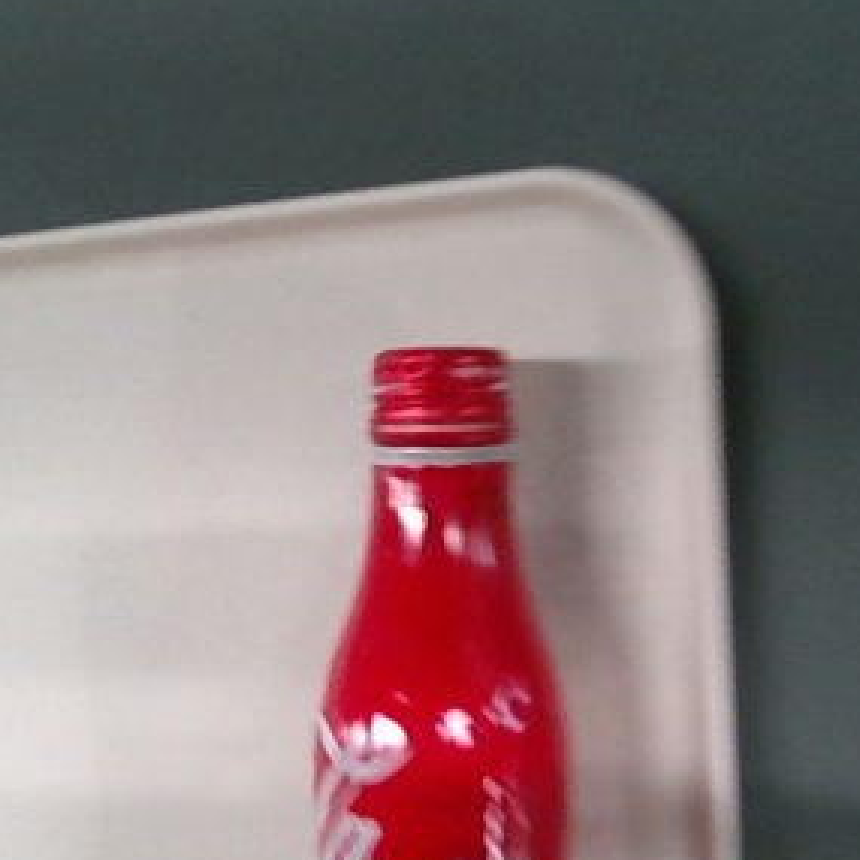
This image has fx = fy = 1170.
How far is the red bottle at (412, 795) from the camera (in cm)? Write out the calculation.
True span ≈ 5.2 cm
Opposite edges: (315, 795), (568, 795)
Span in the image = 568 - 315 = 253 px
Depth = focal length · true span / span in the image = 1170 · 5.2 / 253 = 24.0 cm
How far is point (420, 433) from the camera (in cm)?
23.2
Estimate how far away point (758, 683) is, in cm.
26.0
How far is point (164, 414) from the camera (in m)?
0.293
